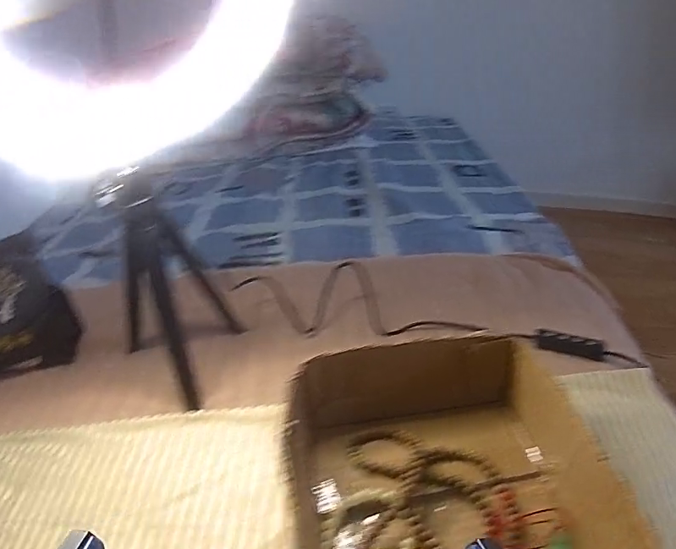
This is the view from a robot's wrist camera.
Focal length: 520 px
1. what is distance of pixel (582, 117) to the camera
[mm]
~1584 mm
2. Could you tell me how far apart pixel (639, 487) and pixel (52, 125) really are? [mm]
~496 mm
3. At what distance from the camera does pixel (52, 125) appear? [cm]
~33.5 cm
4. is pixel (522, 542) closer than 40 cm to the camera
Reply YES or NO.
YES
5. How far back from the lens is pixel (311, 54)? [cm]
~103.7 cm
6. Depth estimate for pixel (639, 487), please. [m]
~0.304 m
